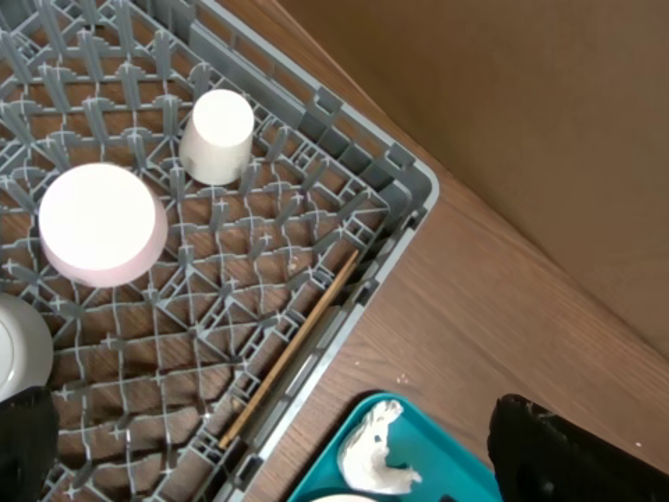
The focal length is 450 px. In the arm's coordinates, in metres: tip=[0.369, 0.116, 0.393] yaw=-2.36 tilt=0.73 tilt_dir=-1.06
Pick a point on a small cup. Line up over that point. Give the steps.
Small cup: at (216, 141)
Going straight down, the gripper lands at: (184, 372)
Gap right in the image ≈ 0.013 m
Gap up in the image ≈ 0.207 m
Image right, in the arm's axes = (cos(yaw), sin(yaw)) = (cos(-2.36), sin(-2.36)) = (-0.710, -0.704)
Image up, in the arm's axes = (-sin(yaw), cos(yaw)) = (0.704, -0.710)
Move = gap right * image right + gap up * image up = 0.013 * (-0.710, -0.704) + 0.207 * (0.704, -0.710) = (0.136, -0.156) m
New position = tip + move = (0.369, 0.116) + (0.136, -0.156) = (0.505, -0.040) m
Length of the move = sqrt(0.136^2 + (-0.156)^2) = 0.207 m
Lined up before the move (within 0.02 m)? 0.207 >= 0.02, so no
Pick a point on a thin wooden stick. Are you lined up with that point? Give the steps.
Thin wooden stick: at (340, 278)
Going straight down, the gripper lands at: (184, 372)
Gap right in the image ≈ 0.166 m
Gap up in the image ≈ 0.103 m
Image right, in the arm's axes = (cos(yaw), sin(yaw)) = (cos(-2.36), sin(-2.36)) = (-0.710, -0.704)
Image up, in the arm's axes = (-sin(yaw), cos(yaw)) = (0.704, -0.710)
Move = gap right * image right + gap up * image up = 0.166 * (-0.710, -0.704) + 0.103 * (0.704, -0.710) = (-0.045, -0.190) m
New position = tip + move = (0.369, 0.116) + (-0.045, -0.190) = (0.324, -0.074) m
Length of the move = sqrt((-0.045)^2 + (-0.190)^2) = 0.195 m
Lined up (within 0.02 m)? 0.195 >= 0.02, so no
